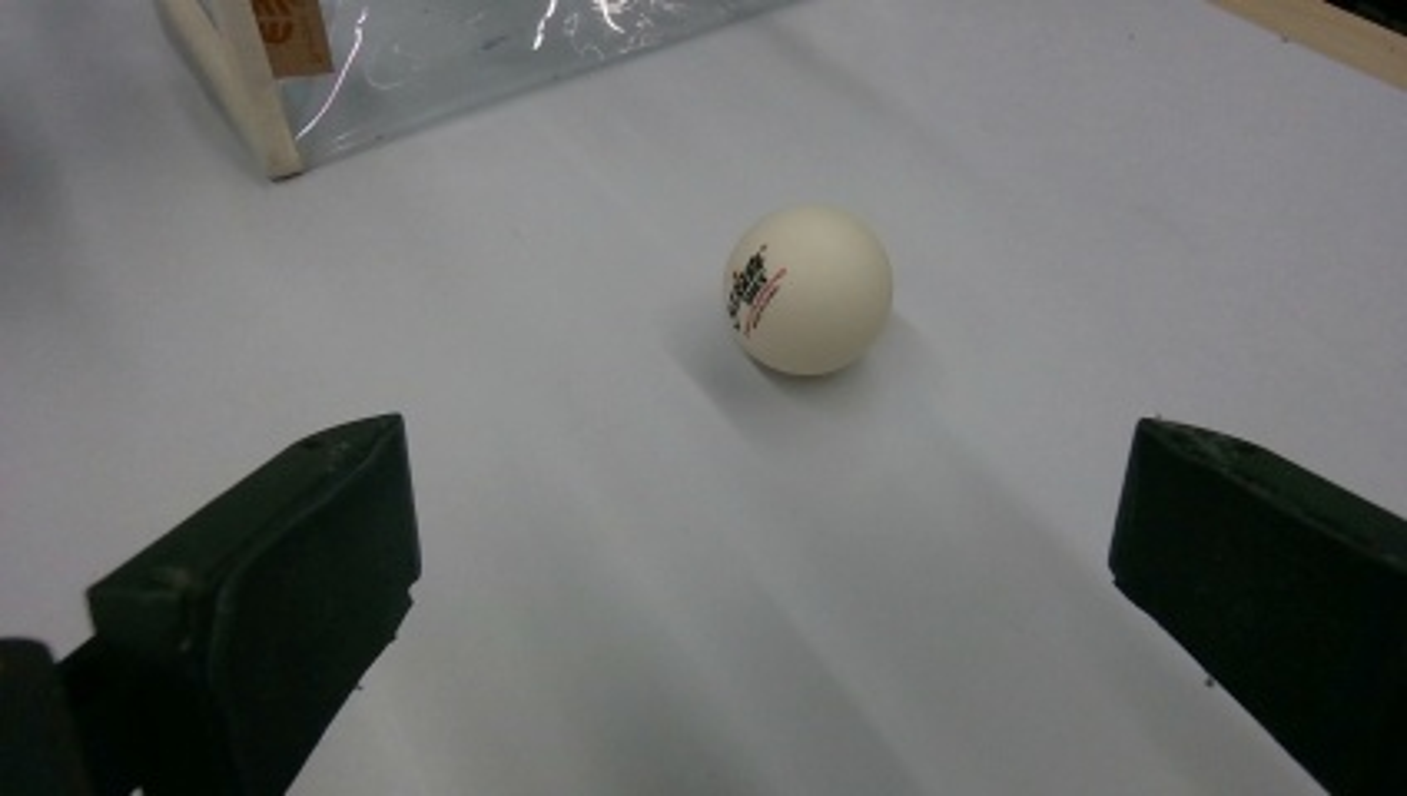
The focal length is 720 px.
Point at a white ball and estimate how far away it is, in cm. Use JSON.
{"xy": [808, 276], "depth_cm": 15.4}
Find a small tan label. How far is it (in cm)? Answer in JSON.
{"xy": [306, 58], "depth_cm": 21.3}
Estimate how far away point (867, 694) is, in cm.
13.7
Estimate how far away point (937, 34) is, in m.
0.277
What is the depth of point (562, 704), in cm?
13.5
